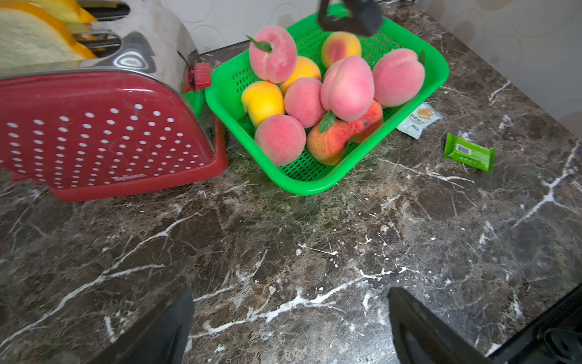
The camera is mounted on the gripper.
The range from the camera to the spot at pixel (102, 154) is 25.7 cm.
The spot at pixel (322, 344) has a depth from the camera of 27.4 cm.
From where the picture was taken, the spot at pixel (487, 309) is about 29.3 cm away.
The estimated depth of the spot at pixel (62, 256) from the camera is 31.3 cm.
